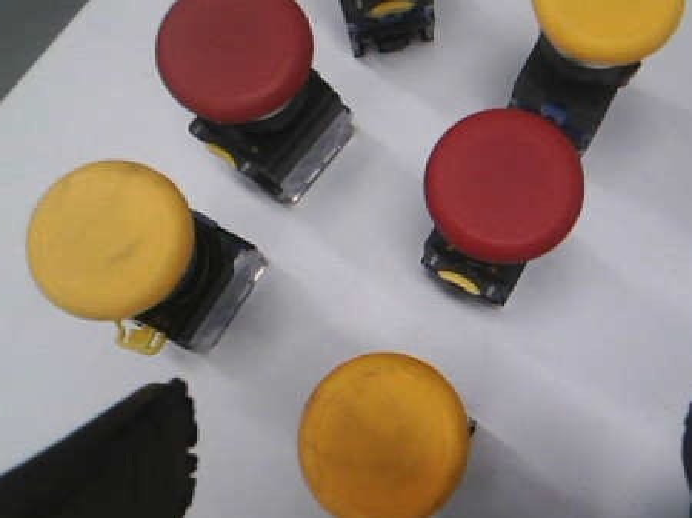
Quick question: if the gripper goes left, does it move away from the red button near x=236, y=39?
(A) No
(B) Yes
A

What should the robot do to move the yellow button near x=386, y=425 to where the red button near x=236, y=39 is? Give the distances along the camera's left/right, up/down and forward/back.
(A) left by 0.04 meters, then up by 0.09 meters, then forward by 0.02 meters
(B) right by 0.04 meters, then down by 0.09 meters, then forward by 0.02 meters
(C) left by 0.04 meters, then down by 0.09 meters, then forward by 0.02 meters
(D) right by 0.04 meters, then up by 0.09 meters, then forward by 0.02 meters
A

